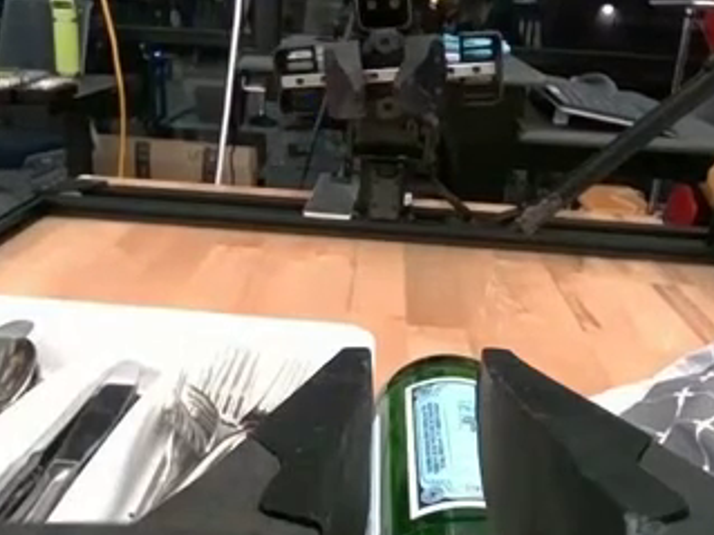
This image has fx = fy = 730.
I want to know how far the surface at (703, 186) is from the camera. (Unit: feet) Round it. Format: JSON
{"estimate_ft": 4}
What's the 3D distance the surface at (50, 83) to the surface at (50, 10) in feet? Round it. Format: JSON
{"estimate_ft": 2}
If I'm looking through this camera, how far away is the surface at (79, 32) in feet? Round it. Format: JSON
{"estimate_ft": 9}
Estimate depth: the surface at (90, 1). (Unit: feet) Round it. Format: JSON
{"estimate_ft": 10}
